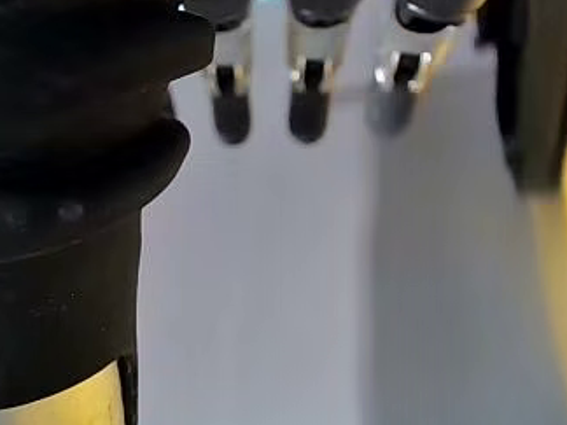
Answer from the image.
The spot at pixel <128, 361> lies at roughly 9.1 cm from the camera.
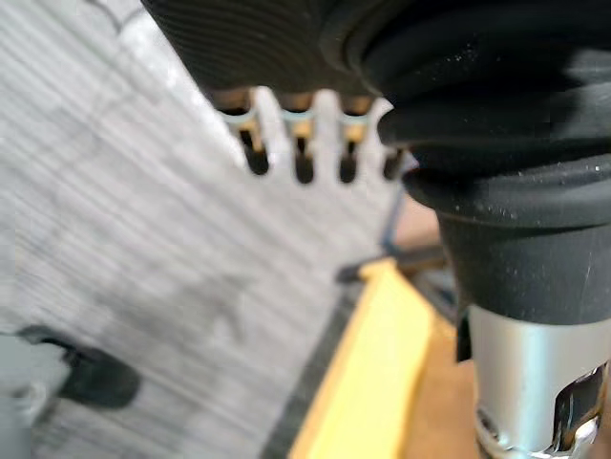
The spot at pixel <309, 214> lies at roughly 75.3 cm from the camera.
